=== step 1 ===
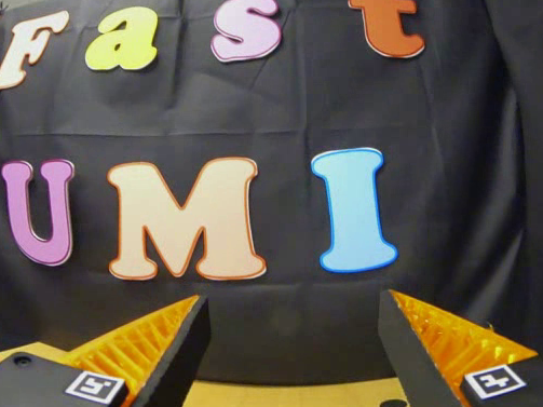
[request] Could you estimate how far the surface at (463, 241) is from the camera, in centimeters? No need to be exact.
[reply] Roughly 75 cm from the viewpoint.
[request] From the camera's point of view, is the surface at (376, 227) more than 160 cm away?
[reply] No.
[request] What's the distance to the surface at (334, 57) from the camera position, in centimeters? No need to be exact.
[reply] The surface at (334, 57) sits about 79 cm away.
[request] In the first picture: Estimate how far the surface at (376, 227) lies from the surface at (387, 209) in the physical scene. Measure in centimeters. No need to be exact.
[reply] roughly 5 cm
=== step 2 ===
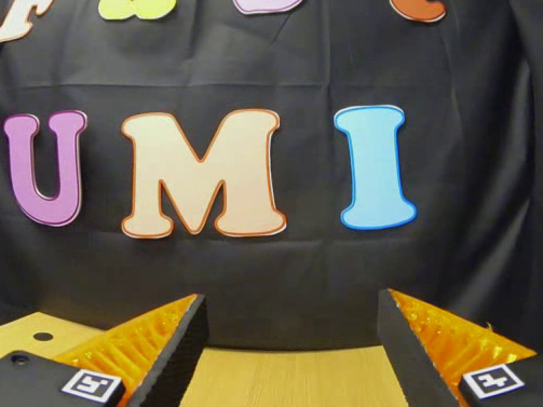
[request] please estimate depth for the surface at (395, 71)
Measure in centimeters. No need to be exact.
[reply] Looks like 74 cm.
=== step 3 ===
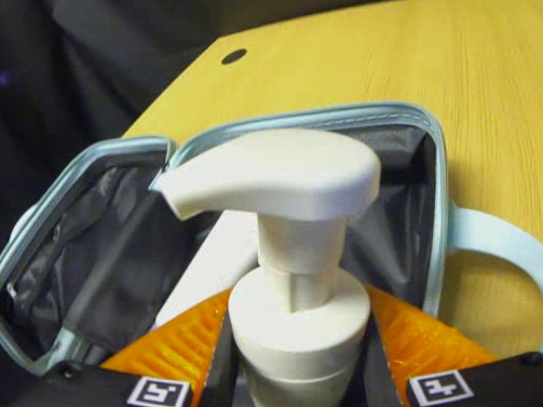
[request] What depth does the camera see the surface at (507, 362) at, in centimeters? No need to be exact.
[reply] Its depth is about 7 cm.
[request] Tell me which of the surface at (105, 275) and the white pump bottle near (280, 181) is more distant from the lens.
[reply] the surface at (105, 275)
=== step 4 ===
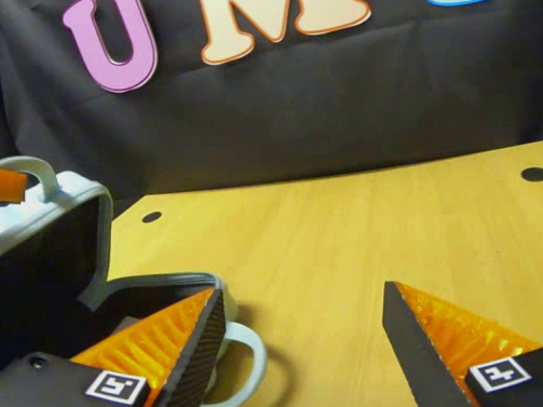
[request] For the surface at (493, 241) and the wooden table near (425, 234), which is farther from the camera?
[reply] The wooden table near (425, 234) is deeper.
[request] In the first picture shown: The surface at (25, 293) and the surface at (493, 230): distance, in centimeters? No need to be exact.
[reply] ~126 cm
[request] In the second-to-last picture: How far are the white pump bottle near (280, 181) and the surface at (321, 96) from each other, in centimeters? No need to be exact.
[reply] I get 38 cm.
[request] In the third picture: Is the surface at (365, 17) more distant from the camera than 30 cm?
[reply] Yes.
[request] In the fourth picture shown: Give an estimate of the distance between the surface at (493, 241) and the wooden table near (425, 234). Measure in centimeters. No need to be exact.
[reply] approx 11 cm
